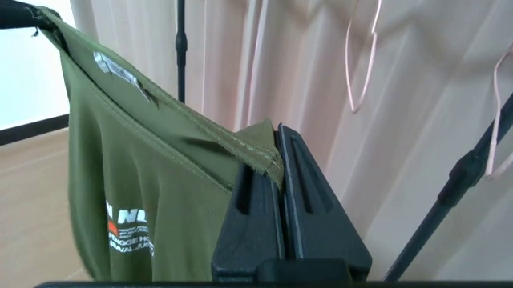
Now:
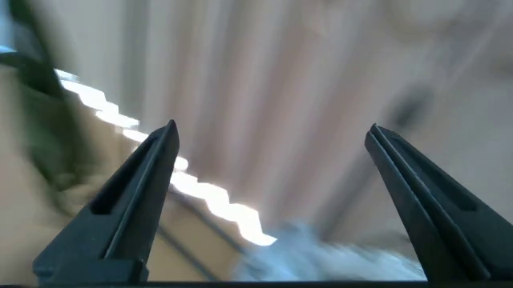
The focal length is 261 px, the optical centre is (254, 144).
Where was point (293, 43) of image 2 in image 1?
[330, 93]
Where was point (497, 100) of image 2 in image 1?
out of view
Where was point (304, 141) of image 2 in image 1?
[352, 187]
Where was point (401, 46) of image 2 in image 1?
[450, 86]
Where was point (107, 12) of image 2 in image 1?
[157, 79]
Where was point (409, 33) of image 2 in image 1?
[458, 72]
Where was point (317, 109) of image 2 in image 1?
[363, 154]
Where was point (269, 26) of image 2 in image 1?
[304, 78]
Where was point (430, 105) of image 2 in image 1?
[498, 145]
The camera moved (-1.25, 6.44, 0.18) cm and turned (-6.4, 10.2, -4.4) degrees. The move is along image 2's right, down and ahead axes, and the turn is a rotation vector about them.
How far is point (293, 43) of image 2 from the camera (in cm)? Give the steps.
Same point in image 1: (330, 93)
Lens distortion: small
With the camera's turn undone = (330, 93) rotated by (6.4, -10.2, 4.4) degrees = (288, 69)
Parallax in y = 69 - 43 = 26 px
Pixels from centre = 69 - 144 = -75 px
Depth = (focal length × move down - pixels from centre × move ahead) / parallax = (261 × 6.44 - (-75) × 0.18) / 26 = (1680.84 - (-13.5)) / 26 = 1694.34 / 26 = 65.2 cm
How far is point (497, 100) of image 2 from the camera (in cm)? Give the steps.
Same point in image 1: out of view, so can't triangulate
Estimated depth ≈ 52.5 cm
